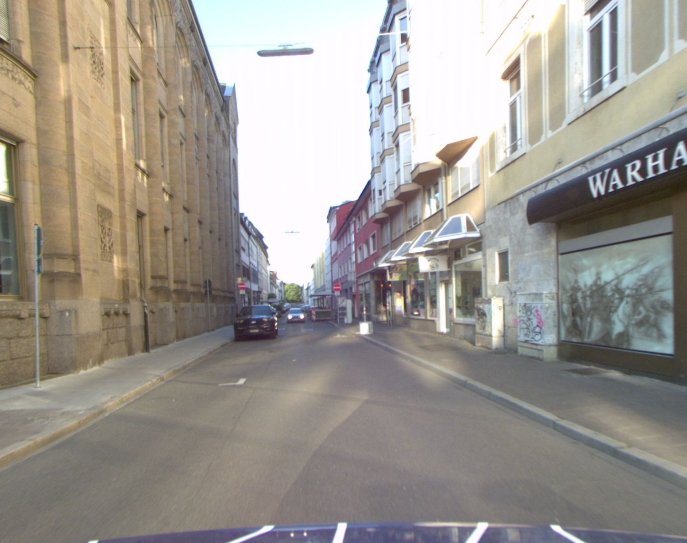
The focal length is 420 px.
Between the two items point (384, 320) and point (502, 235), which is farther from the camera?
point (384, 320)

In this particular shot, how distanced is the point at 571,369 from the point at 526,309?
1721 mm

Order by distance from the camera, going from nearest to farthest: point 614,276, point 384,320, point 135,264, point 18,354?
point 614,276 < point 18,354 < point 135,264 < point 384,320

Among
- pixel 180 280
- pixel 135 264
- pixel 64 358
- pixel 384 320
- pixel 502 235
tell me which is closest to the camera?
pixel 64 358

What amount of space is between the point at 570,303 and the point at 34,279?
12.0 m

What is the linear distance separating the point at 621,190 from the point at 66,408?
9.90 m

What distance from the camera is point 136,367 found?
1140cm

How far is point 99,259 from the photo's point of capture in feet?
39.1

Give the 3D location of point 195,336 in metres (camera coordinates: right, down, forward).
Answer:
(-7.89, 3.50, 21.91)

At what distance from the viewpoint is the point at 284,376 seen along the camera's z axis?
31.6 ft

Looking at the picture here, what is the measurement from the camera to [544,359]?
30.0 ft

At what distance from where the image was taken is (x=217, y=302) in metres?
30.5

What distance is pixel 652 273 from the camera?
683cm

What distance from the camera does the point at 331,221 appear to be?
62766 millimetres

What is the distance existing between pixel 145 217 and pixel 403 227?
41.1ft

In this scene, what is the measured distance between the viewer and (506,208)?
11.5 m

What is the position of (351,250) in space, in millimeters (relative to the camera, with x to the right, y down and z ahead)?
(838, -1888, 40989)

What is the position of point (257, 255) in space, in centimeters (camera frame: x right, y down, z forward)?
(-1357, -226, 6604)

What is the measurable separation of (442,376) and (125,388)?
268 inches

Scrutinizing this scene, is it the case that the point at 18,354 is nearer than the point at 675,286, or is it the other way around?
the point at 675,286

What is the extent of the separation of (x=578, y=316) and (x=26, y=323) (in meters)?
11.9

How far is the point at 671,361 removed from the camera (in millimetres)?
6365
